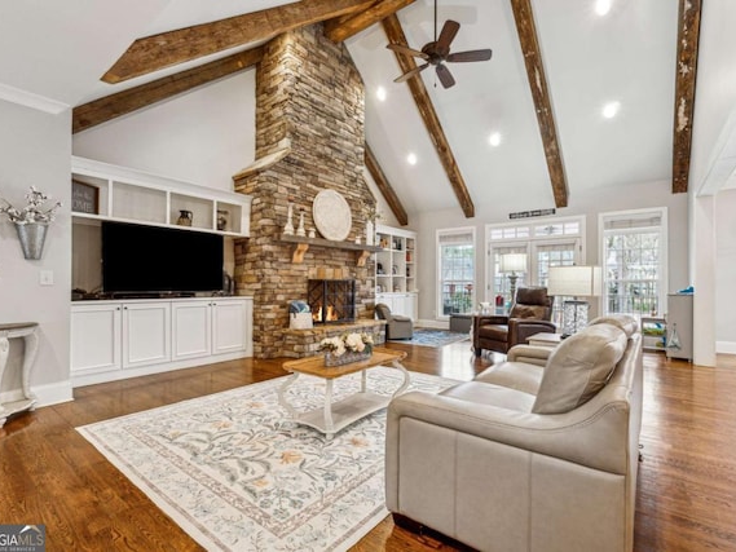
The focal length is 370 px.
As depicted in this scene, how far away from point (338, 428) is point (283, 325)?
2947 millimetres

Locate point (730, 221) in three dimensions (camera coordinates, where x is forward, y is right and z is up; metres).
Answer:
(5.69, 5.76, 0.86)

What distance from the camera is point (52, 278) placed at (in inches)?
129

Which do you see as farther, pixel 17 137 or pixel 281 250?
pixel 281 250

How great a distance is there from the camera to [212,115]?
5320mm

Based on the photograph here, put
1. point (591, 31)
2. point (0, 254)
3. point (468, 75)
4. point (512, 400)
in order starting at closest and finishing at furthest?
point (512, 400) → point (0, 254) → point (591, 31) → point (468, 75)

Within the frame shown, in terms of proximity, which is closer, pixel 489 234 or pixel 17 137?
pixel 17 137

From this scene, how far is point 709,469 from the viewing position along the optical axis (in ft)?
7.12

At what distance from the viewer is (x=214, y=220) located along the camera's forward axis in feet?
16.4

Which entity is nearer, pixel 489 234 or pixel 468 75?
pixel 468 75

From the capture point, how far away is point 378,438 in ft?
8.46

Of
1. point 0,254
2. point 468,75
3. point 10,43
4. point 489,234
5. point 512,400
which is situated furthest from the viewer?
point 489,234

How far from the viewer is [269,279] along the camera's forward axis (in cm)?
521

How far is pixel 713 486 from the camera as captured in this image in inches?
78.4

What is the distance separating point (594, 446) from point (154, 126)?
5.56 metres

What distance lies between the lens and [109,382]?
13.0 ft

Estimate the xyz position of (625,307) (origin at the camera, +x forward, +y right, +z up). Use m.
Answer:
(6.64, 4.75, -0.57)

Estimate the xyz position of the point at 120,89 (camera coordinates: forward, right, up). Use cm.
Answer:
(411, -272, 205)

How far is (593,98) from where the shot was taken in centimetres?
552

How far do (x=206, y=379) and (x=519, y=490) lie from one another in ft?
12.0

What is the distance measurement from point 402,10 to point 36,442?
6.48 m

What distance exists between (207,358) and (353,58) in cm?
556

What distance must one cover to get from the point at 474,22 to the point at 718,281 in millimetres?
5645
